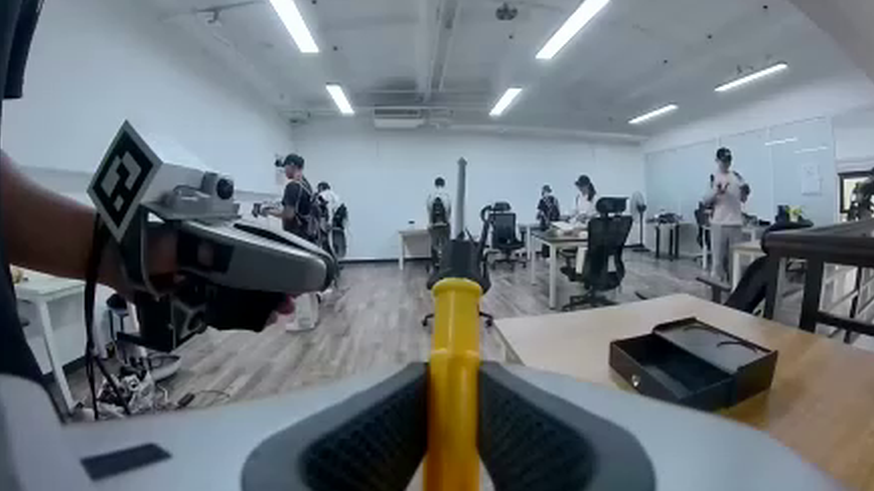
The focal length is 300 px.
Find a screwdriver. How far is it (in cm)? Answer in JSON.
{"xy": [452, 431], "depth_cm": 9.6}
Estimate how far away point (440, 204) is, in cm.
479.7
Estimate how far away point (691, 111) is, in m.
4.856
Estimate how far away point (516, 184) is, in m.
5.795
